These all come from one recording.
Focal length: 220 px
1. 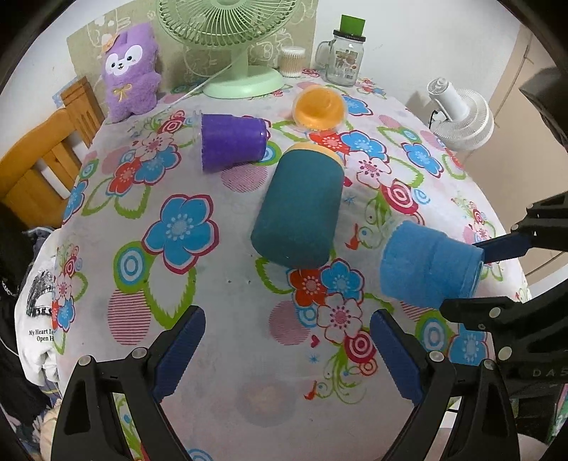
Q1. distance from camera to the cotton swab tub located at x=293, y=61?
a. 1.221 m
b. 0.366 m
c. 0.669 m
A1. b

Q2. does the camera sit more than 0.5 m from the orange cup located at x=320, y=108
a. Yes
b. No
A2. b

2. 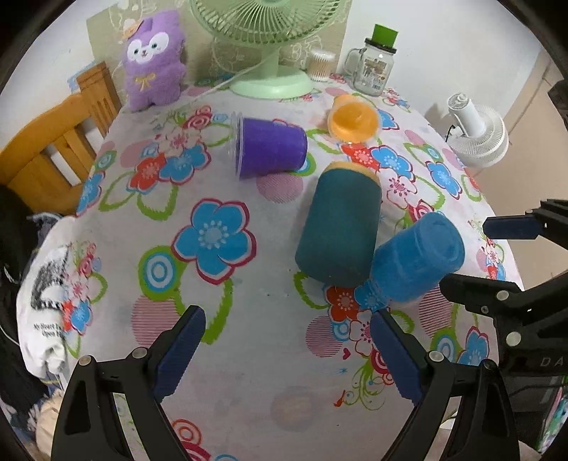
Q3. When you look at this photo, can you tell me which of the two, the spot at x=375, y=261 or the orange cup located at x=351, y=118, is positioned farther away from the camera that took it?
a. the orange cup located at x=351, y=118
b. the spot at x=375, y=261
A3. a

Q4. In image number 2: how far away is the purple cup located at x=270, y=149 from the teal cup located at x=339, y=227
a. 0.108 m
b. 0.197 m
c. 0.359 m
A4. a

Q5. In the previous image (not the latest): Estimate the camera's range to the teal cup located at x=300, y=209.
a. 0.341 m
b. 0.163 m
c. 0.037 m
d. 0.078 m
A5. b

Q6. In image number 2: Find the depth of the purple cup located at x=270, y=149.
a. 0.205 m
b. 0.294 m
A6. a

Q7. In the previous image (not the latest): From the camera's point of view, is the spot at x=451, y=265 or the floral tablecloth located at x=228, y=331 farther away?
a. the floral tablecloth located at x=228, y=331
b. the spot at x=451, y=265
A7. a

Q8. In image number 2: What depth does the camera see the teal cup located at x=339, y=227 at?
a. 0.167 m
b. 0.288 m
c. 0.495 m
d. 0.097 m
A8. a

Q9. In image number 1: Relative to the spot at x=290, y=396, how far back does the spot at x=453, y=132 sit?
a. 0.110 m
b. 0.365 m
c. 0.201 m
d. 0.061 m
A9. b

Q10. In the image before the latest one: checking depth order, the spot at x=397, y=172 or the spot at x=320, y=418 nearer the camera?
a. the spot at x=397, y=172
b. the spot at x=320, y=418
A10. b

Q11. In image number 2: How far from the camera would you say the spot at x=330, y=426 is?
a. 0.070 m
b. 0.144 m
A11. b

